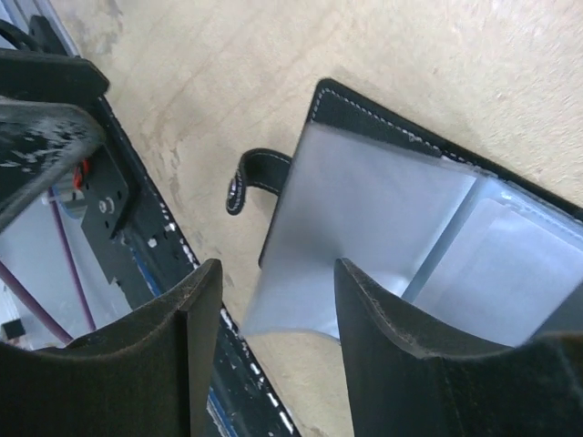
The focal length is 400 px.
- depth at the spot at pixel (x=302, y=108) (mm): 180
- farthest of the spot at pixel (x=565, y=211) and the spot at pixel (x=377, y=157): spot at pixel (x=377, y=157)
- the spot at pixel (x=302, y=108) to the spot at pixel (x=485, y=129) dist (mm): 79
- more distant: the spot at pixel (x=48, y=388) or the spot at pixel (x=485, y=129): spot at pixel (x=485, y=129)
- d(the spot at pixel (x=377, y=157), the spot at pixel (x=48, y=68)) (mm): 126
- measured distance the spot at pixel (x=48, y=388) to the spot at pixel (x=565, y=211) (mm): 137
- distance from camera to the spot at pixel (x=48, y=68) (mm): 144
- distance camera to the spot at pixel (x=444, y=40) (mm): 135
